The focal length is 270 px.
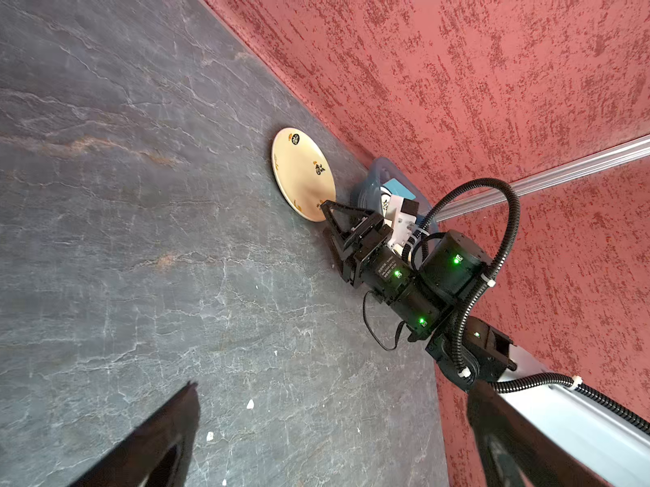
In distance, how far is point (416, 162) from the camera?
0.718m

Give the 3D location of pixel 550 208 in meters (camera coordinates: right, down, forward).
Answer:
(0.626, -0.092, 0.738)

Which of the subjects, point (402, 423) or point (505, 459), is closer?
point (505, 459)

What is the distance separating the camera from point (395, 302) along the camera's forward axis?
0.341 meters

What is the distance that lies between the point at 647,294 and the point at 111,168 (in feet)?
3.190

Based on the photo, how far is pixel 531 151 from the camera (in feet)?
2.227

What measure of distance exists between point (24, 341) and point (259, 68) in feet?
1.428

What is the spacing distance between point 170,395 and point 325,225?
0.324m

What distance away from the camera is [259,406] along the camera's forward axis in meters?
0.312

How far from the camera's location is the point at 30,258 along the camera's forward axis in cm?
20.2

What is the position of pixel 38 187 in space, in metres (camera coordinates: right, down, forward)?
(-0.216, -0.040, 0.214)

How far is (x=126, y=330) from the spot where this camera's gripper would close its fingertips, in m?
0.219

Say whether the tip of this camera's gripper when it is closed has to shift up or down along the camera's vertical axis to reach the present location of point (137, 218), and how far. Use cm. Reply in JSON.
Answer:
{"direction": "up", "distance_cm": 7.2}

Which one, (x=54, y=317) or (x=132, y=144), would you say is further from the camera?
(x=132, y=144)

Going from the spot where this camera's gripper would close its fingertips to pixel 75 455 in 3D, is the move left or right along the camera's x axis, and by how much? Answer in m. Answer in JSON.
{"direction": "left", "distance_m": 0.174}

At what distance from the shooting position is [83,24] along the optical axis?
26.5 centimetres

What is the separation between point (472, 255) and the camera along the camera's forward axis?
286 mm

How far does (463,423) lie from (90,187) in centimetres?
89.5

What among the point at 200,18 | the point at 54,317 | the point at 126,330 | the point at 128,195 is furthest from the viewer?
the point at 200,18

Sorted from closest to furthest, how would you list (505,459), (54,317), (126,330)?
1. (505,459)
2. (54,317)
3. (126,330)

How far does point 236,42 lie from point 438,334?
48.4 cm

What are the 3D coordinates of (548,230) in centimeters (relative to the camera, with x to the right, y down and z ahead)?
(61.3, -3.4, 72.7)

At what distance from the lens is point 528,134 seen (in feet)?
2.043

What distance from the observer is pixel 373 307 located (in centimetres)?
56.2

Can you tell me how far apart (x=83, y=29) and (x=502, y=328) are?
0.942 metres

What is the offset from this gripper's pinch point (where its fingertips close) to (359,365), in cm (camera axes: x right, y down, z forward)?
(5.8, 14.8, 38.2)

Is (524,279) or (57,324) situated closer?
(57,324)
